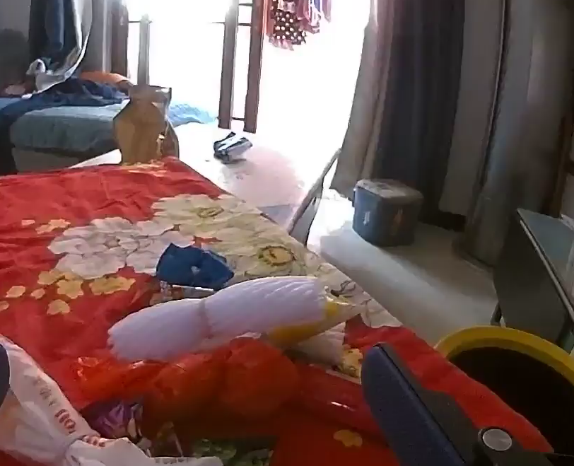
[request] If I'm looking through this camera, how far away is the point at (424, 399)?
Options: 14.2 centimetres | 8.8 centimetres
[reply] 8.8 centimetres
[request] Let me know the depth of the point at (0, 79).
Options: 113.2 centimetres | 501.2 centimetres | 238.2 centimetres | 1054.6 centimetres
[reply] 238.2 centimetres
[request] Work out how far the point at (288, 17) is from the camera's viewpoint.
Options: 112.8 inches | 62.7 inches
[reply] 112.8 inches
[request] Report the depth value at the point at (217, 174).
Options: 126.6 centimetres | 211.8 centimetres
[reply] 126.6 centimetres
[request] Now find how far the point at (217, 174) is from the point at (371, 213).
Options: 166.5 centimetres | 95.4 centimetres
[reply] 95.4 centimetres
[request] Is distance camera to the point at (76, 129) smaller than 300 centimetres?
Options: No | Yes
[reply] Yes
